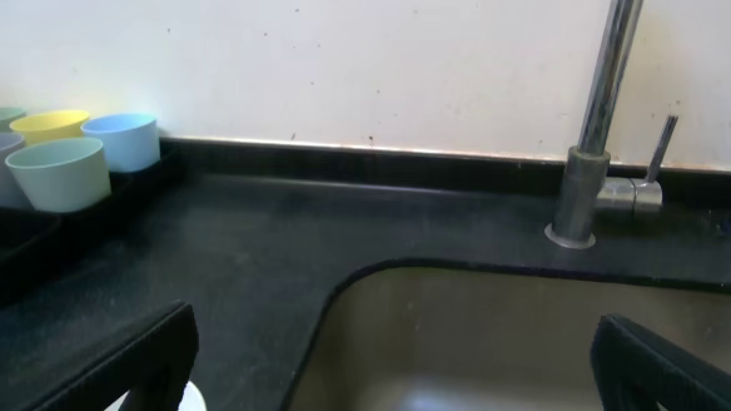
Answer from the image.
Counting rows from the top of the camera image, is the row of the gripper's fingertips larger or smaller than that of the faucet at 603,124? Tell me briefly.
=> The row number is larger for the gripper's fingertips.
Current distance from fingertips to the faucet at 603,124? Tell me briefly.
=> 33.5 centimeters in a straight line.
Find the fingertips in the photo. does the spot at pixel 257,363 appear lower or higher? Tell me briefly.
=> The spot at pixel 257,363 is lower in the photo.
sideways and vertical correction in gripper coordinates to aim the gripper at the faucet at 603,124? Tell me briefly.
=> The gripper should go 17.8 centimeters right and 4.8 centimeters down.
